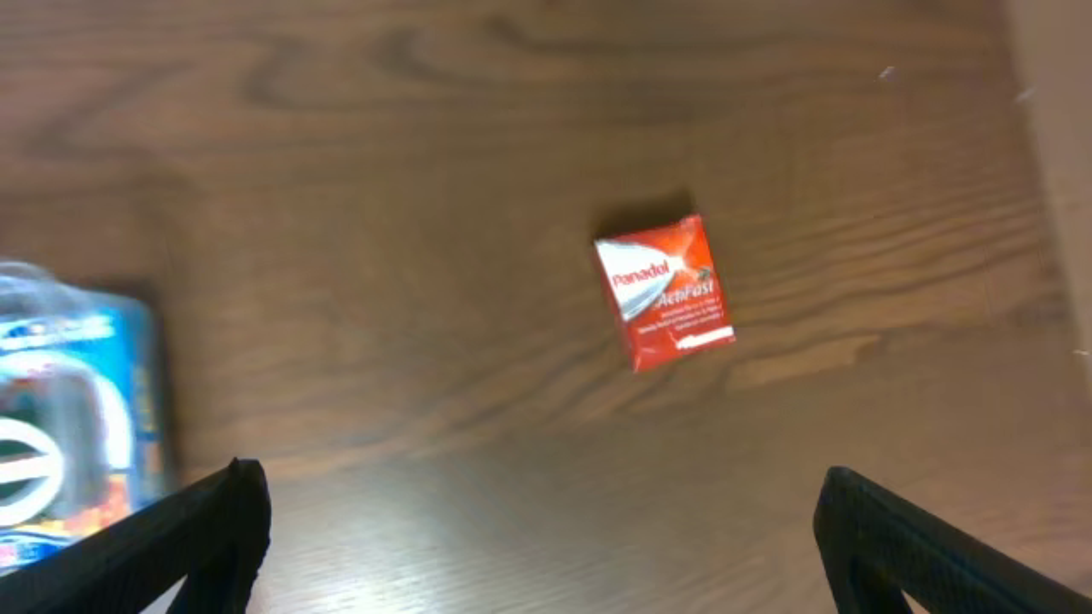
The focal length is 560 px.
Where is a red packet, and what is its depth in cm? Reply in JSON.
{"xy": [661, 280], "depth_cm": 35.2}
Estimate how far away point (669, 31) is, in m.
0.396
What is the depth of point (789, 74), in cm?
40.3
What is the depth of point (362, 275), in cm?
37.0
